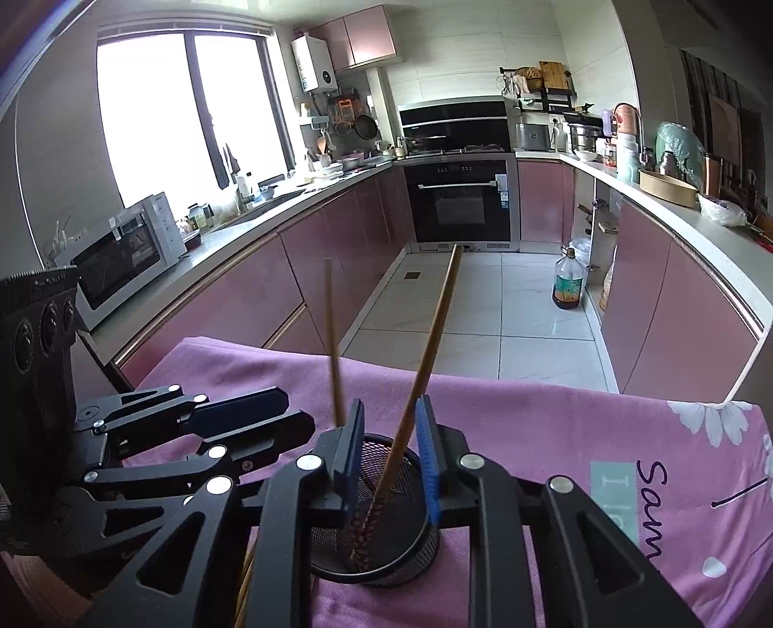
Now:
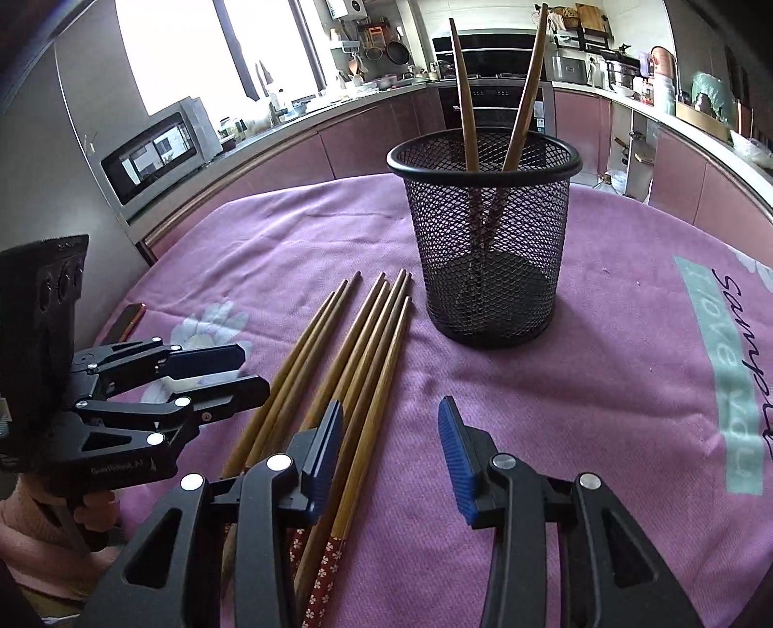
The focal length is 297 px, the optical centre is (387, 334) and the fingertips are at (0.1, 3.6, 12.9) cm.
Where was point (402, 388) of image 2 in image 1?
[316, 605]
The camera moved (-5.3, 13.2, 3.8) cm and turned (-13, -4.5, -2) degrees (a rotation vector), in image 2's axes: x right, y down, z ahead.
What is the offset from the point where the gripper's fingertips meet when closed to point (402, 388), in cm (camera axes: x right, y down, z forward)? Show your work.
Match in image 1: (316, 605)
Lens distortion: too large to triangulate
Depth by eye ≈ 14.8 cm
Right of the camera = (x − centre x) × depth ÷ focal length = (402 − 387) × 14.8 ÷ 297 = 0.7 cm
Down from the camera = (y − centre y) × depth ÷ focal length = (388 − 334) × 14.8 ÷ 297 = 2.7 cm
Offset = (right, down, depth) − fingertips = (0.7, 2.7, 14.8) − (0.1, 3.6, 12.9) = (0.6, -0.9, 1.9) cm
If I closed now, would that point be between the fingertips? no
